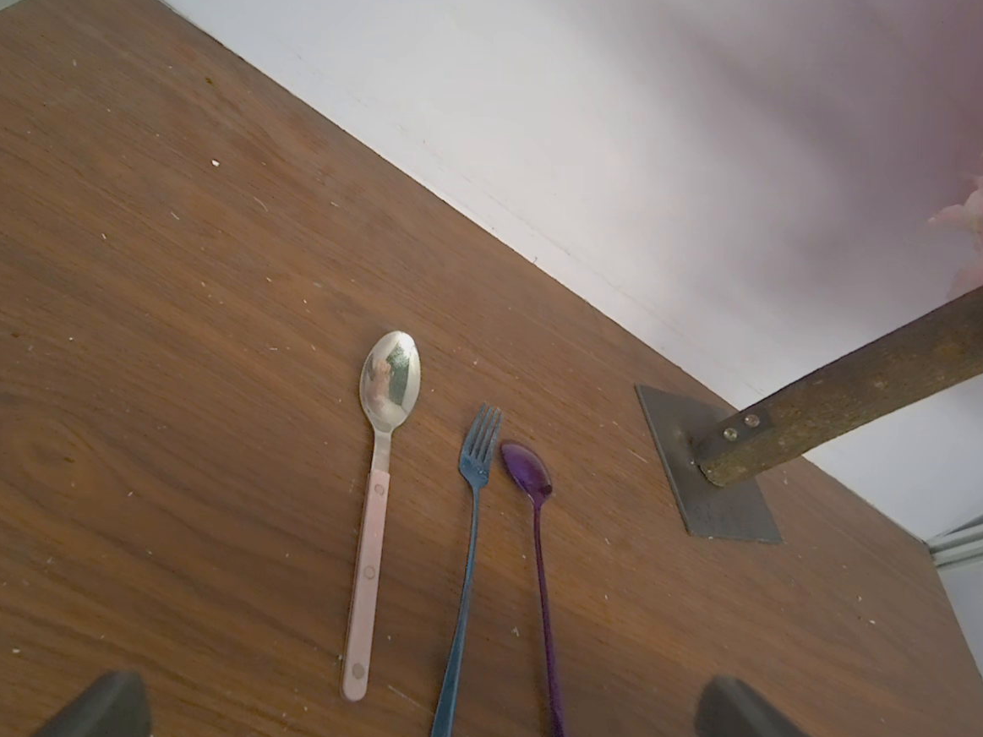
**If the purple spoon at (535, 516) and the pink-handled silver spoon at (387, 429) got mixed up and traded places, where would the purple spoon at (535, 516) sit relative to the pink-handled silver spoon at (387, 429) afterward, right or left? Format: JSON**
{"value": "left"}

**Would a gripper moving from the pink-handled silver spoon at (387, 429) to the purple spoon at (535, 516) need to go leftward in the frame? Format: JSON**
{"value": "no"}

